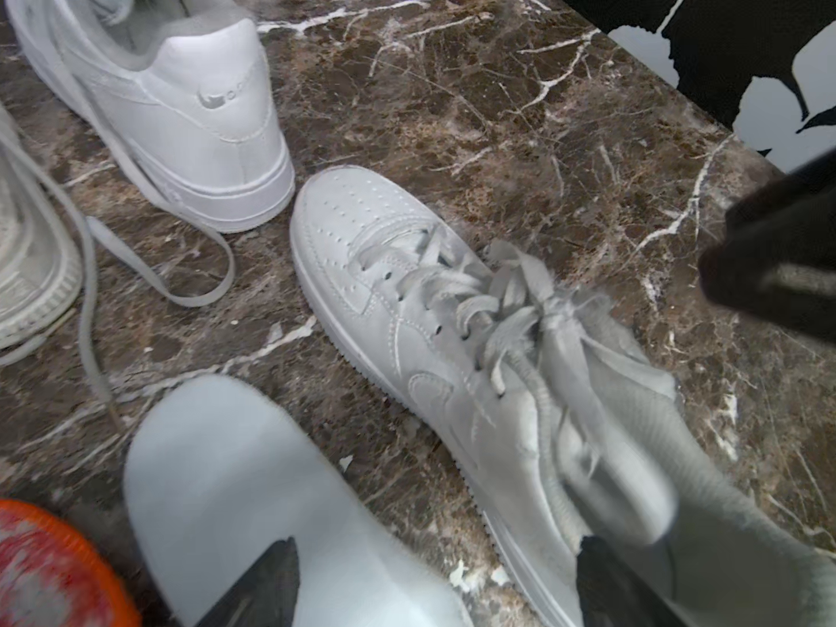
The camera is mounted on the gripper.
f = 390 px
Query: If this photo were turned upside down, which would then appear lower in it: the shoelace at 500,296 or the white shoe at 159,68?
Result: The white shoe
Query: Of the two upright gridlines in a rule-of-thirds overlay, which one, left or right, is more distant from the white shoe at 159,68?
Result: Right
Query: Starting at the white shoe at 159,68 in the picture, which direction, right or left, leads horizontally to the shoelace at 500,296?
Result: Right
